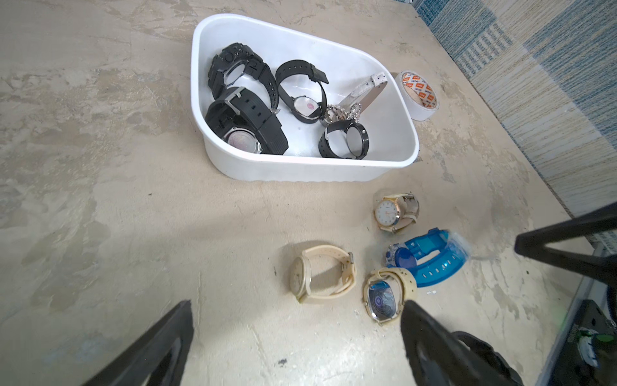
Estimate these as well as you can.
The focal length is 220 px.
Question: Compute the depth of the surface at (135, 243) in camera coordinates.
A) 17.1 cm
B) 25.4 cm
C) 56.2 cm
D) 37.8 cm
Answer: A

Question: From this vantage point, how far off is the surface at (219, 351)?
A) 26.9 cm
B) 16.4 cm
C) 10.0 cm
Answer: B

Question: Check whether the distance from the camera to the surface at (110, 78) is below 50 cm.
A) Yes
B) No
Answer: A

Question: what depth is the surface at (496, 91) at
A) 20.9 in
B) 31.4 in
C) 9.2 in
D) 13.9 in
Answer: A

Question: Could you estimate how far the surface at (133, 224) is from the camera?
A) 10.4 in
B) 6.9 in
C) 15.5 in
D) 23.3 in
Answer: B

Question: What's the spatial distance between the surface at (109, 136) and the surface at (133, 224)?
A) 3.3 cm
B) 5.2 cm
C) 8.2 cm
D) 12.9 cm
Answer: C

